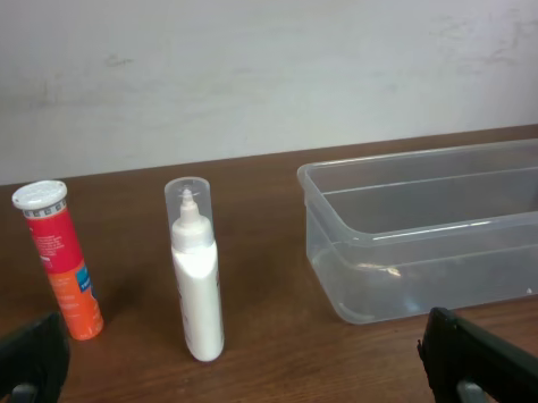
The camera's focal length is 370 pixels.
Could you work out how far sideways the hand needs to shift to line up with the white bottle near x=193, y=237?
3.5 cm to the left
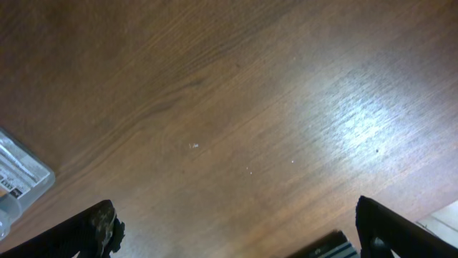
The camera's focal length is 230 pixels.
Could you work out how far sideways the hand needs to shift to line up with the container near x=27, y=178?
24.2 cm to the left
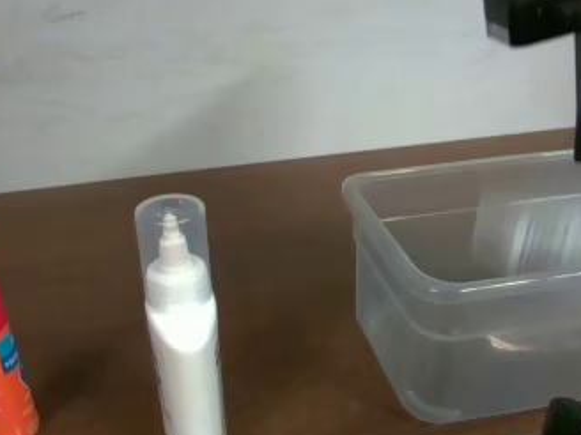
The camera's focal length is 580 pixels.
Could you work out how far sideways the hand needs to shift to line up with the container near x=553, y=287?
13.4 cm to the right
